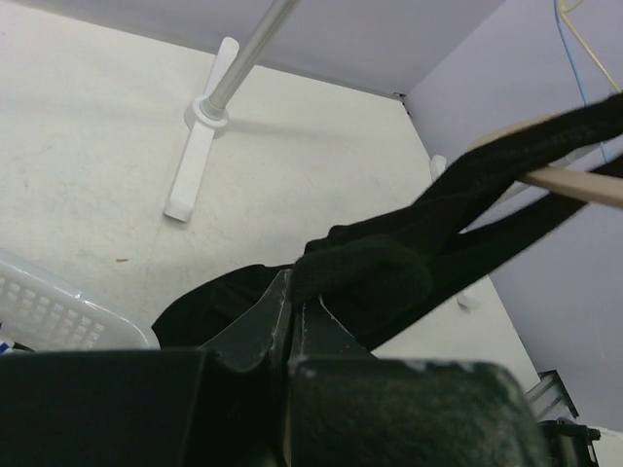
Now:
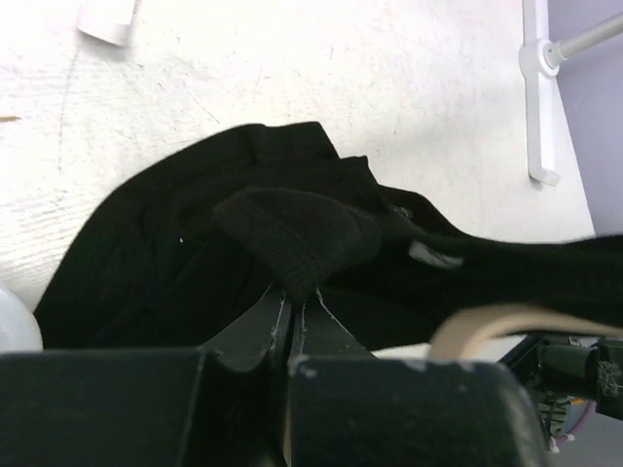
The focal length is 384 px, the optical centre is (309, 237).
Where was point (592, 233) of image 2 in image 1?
[522, 348]
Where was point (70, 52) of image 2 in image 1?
[157, 225]
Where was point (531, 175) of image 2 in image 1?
[459, 302]
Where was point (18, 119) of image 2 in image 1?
[128, 260]
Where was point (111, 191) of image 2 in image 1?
[172, 302]
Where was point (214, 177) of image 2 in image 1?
[233, 296]
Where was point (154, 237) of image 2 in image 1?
[195, 331]
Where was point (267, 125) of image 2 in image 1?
[265, 266]
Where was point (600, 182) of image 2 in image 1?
[520, 308]
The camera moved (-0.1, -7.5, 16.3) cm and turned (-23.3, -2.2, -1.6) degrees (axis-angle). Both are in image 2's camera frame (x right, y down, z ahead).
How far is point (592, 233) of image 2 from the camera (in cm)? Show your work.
Same point in image 1: (522, 348)
Lens distortion: small
Without the rotation = (522, 348) rotated by (23.3, 2.2, 1.6) degrees = (533, 195)
Parallax in x = 533 − 592 = -59 px
Pixels from centre = 533 − 309 = 224 px
Depth = (focal length × move right − pixels from centre × move ahead) / parallax = (384 × (-0.1) − 224 × 16.3) / (-59) = (-38.4 − 3651.2) / (-59) = -3689.6 / (-59) = 62.5 cm
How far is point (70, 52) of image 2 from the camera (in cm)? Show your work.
Same point in image 1: (157, 225)
Lens distortion: small
Without the rotation = (157, 225) rotated by (23.3, 2.2, 1.6) degrees = (162, 54)
Parallax in x = 162 − 70 = 92 px
Pixels from centre = 162 − 309 = -147 px
Depth = (focal length × move right − pixels from centre × move ahead) / parallax = (384 × (-0.1) − (-147) × 16.3) / 92 = (-38.4 − (-2396.1)) / 92 = 2357.7 / 92 = 25.6 cm
